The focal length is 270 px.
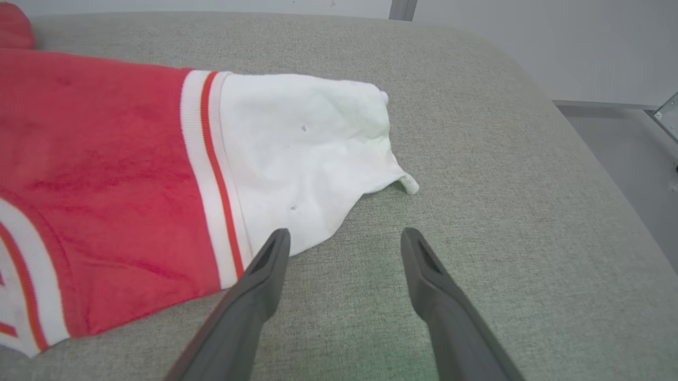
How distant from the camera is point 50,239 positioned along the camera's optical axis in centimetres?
11.5

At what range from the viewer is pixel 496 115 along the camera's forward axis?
23.6cm

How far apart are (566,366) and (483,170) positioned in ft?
0.398

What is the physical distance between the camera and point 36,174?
0.118 metres

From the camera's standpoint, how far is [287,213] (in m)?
0.145

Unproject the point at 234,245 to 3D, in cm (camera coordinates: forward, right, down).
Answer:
(13.4, -5.1, 2.7)

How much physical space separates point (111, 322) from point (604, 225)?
0.297 meters

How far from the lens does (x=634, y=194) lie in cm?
69.4

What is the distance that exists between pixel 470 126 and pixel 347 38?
0.151m

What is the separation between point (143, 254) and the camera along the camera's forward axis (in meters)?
0.123

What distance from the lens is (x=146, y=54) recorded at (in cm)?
21.7

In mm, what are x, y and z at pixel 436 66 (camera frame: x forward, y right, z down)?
(268, 96, -122)

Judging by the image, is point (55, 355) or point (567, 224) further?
point (567, 224)

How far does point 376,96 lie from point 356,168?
0.042 metres

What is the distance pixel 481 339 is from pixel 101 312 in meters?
0.142

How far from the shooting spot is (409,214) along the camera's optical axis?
165 mm

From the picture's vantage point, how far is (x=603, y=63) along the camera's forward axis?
2.196ft

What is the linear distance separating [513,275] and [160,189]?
195 mm

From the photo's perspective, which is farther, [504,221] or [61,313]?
[504,221]

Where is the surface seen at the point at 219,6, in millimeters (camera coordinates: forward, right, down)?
(432, -194, -299)

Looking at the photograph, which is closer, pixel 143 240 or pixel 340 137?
pixel 143 240
